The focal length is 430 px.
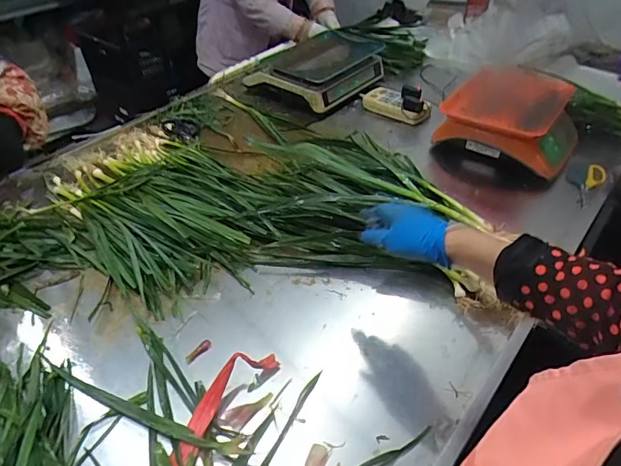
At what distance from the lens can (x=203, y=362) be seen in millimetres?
671

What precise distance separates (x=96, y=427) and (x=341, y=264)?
45.9 cm

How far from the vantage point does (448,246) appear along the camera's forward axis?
512mm

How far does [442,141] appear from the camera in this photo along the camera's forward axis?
1.050 m

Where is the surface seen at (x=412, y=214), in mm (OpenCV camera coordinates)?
(135, -24, 572)

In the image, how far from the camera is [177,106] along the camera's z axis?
1.234 m

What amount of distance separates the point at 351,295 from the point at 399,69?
2.879ft

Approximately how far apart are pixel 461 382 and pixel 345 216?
0.334 metres

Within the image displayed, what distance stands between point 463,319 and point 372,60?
0.900 metres

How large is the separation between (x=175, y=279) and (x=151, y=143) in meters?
0.477

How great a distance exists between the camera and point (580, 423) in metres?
0.247

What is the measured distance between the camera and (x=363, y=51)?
4.295 feet

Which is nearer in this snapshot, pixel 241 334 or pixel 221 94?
pixel 241 334

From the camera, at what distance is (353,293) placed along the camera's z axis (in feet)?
2.524

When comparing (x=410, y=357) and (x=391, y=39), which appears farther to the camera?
(x=391, y=39)

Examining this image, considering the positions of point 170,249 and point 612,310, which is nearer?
point 612,310

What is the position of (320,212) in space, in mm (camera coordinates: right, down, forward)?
(19, -38, 804)

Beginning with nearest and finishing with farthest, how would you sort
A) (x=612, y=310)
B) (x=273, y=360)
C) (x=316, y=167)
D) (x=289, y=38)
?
(x=612, y=310)
(x=273, y=360)
(x=316, y=167)
(x=289, y=38)

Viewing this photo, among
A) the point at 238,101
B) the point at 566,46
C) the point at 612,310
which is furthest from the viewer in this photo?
the point at 566,46

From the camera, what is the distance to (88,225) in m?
0.875

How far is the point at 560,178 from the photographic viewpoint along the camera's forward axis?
100.6cm

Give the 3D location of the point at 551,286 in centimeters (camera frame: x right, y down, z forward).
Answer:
(25.2, 5.6, 45.5)

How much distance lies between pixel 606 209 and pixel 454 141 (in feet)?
1.142
